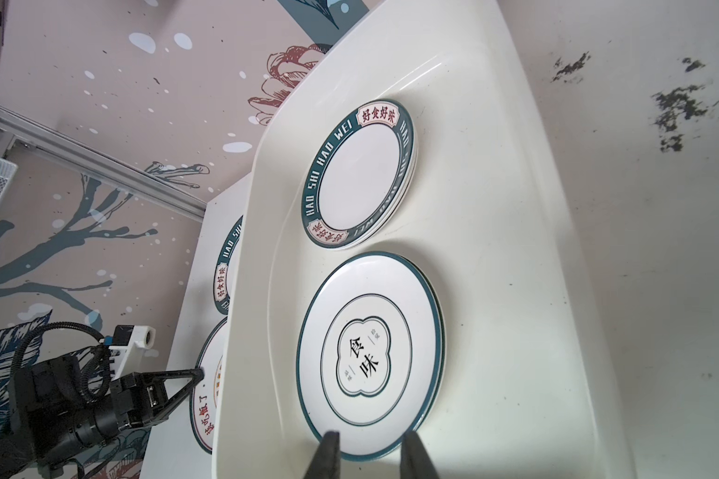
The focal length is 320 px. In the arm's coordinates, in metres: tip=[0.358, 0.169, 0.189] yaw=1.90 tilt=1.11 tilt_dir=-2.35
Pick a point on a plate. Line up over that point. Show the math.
Plate: pixel (372, 347)
Spot straight below the gripper: (533, 437)
Offset right in the picture ≈ -0.125 m
Offset up in the picture ≈ 0.072 m
Picture right, in the arm's axes = (cos(yaw), sin(yaw)) = (cos(1.90), sin(1.90)) = (-0.323, 0.946)
Picture up, in the arm's axes = (-sin(yaw), cos(yaw)) = (-0.946, -0.323)
Move = offset right × picture right + offset up × picture up = -0.125 × (-0.323, 0.946) + 0.072 × (-0.946, -0.323) = (-0.028, -0.142) m
New position = tip + move = (0.358, 0.169) + (-0.028, -0.142) = (0.330, 0.027) m
Length of the move = √((-0.028)² + (-0.142)²) = 0.145 m
Lined up already (within 0.02 m)? 0.145 ≥ 0.02, so no
